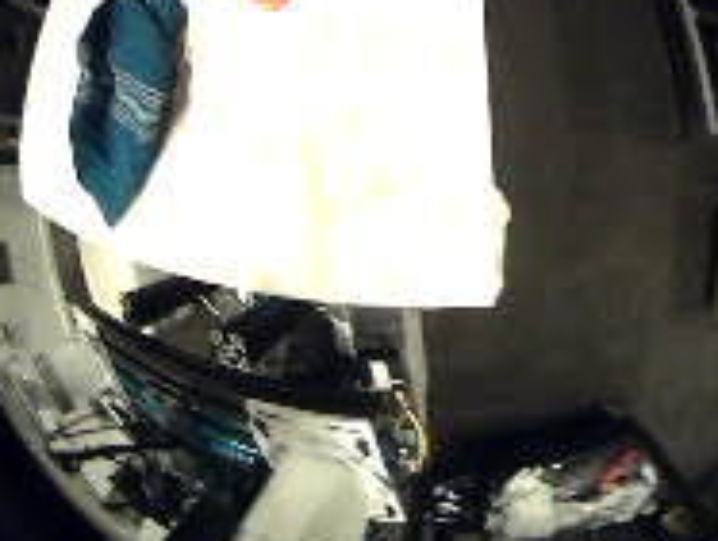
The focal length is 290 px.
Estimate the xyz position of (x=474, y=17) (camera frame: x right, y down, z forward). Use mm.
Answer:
(93, -225, 180)

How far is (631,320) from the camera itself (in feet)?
2.479

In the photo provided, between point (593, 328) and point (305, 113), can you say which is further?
point (593, 328)

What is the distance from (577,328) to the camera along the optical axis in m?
0.816

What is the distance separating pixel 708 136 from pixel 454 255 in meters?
1.166

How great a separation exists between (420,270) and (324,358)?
20.94 inches

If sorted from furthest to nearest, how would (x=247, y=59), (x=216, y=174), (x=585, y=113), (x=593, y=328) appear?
(x=593, y=328), (x=585, y=113), (x=216, y=174), (x=247, y=59)

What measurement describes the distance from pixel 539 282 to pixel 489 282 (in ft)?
2.258

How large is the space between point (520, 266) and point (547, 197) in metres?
0.227

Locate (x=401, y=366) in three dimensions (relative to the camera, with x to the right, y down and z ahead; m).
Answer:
(0.085, 0.225, 0.705)

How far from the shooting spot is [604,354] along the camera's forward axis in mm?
821

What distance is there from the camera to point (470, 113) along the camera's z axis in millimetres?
211

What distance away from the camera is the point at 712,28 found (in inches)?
10.14

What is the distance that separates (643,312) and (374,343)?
2.919 feet

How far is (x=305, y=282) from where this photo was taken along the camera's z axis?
0.314 meters

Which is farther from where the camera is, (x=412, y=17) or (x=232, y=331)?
(x=232, y=331)

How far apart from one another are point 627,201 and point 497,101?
1.778 ft

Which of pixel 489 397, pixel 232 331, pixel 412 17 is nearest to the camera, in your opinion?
pixel 412 17

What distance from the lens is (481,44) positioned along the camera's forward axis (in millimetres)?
187

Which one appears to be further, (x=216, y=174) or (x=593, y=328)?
(x=593, y=328)

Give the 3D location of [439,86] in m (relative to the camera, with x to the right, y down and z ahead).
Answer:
(0.064, -0.157, 0.212)

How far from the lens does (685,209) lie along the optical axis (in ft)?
1.889

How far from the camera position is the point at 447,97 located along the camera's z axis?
21.3 centimetres
